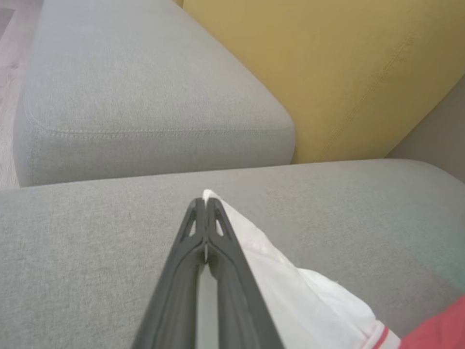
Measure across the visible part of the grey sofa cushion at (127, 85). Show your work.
Actual size ≈ 50.5 cm
Edge pixels: (21, 94), (251, 75)
Apparent size = √((251 - 21)² + (94 - 75)²) = 231 px
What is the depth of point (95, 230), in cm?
20.8
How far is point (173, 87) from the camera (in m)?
0.453
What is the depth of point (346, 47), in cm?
47.4
